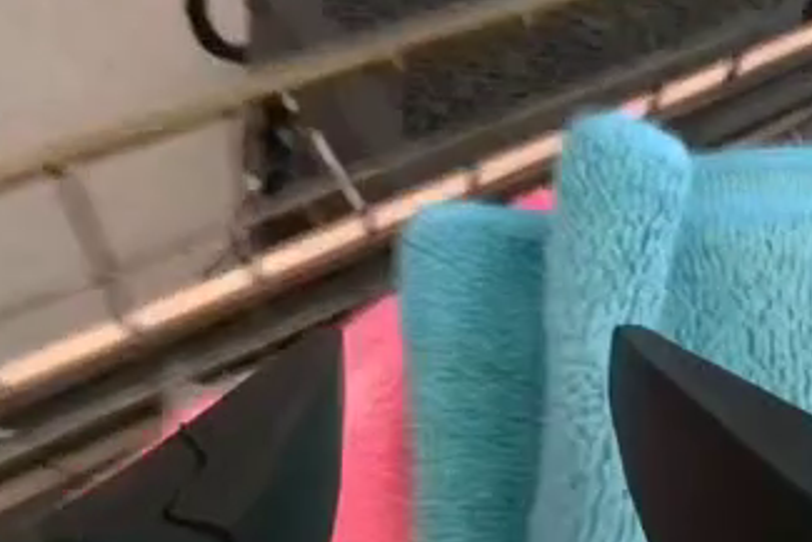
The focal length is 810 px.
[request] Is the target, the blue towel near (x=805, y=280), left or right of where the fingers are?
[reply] Right.
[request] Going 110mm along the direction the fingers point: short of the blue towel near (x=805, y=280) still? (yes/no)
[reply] No.
